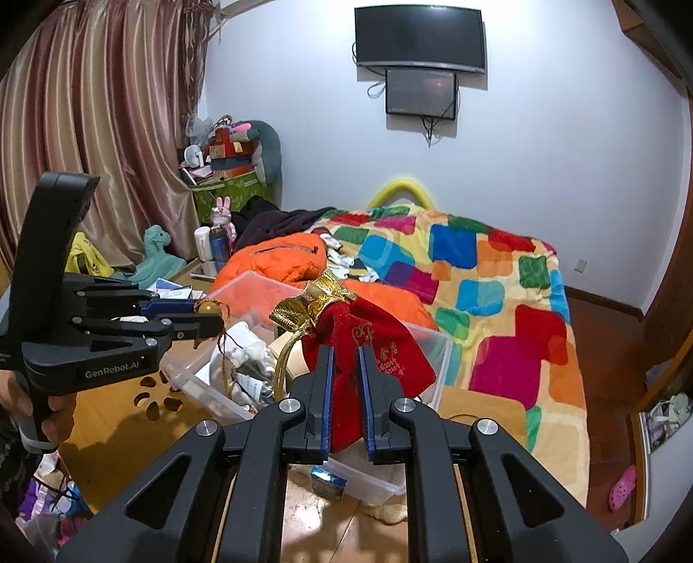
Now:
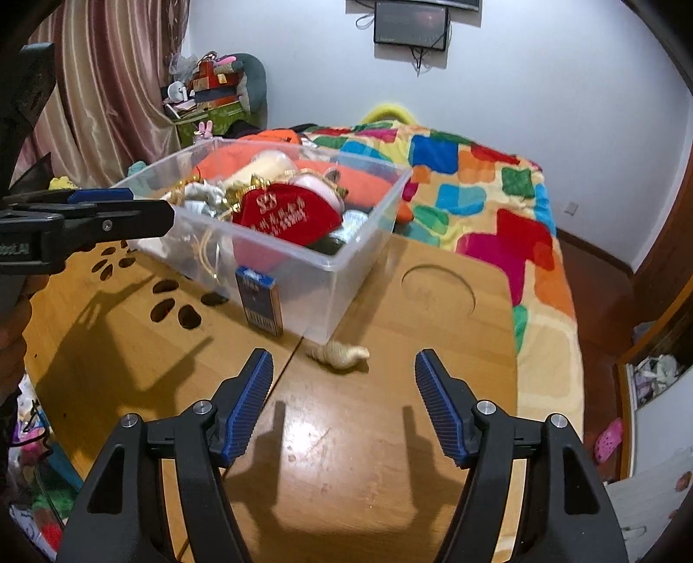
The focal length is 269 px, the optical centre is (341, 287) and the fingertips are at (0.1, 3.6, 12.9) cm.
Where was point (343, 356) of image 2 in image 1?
[396, 517]
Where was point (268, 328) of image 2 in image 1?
[333, 497]
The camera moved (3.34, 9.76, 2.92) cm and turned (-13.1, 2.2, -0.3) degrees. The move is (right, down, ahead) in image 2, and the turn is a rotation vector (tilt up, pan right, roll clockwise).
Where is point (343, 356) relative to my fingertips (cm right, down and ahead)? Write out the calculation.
Match in image 1: (396, 517)
Lens distortion: too large to triangulate
Depth ≈ 15.3 cm
Right of the camera = (x - centre x) · depth / focal length = (343 - 341) · 15.3 / 269 = 0.1 cm
Down from the camera = (y - centre y) · depth / focal length = (356 - 287) · 15.3 / 269 = 3.9 cm
From the fingertips = (right, down, depth) - fingertips = (0.1, 3.9, 15.3) - (0.1, 3.6, 12.9) = (0.0, 0.3, 2.4) cm
Between the fingers? no
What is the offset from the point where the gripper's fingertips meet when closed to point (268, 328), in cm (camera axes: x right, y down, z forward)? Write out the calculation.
Match in image 1: (333, 497)
Lens distortion: too large to triangulate
Depth ≈ 16.8 cm
Right of the camera = (x - centre x) · depth / focal length = (268 - 341) · 16.8 / 269 = -4.6 cm
Down from the camera = (y - centre y) · depth / focal length = (328 - 287) · 16.8 / 269 = 2.6 cm
From the fingertips = (right, down, depth) - fingertips = (-4.6, 2.6, 16.8) - (0.1, 3.6, 12.9) = (-4.7, -1.0, 3.9) cm
Between the fingers? no
